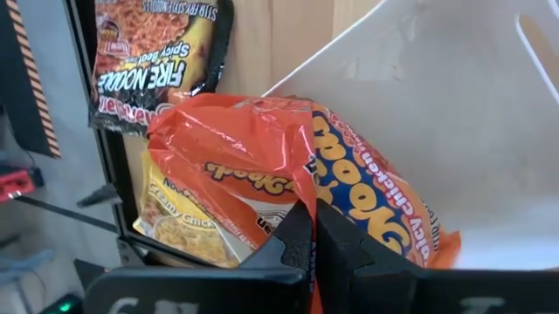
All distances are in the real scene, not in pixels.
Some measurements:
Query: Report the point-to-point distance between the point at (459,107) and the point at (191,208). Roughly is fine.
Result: They're about 22 cm apart.
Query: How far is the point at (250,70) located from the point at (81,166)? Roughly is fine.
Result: About 200 cm.
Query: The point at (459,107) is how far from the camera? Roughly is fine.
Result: Estimated at 18 cm.
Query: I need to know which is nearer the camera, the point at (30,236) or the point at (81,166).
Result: Pretty sure it's the point at (81,166).
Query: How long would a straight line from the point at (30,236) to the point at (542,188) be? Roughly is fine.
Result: Looks like 328 cm.
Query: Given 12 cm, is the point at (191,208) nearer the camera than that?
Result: No
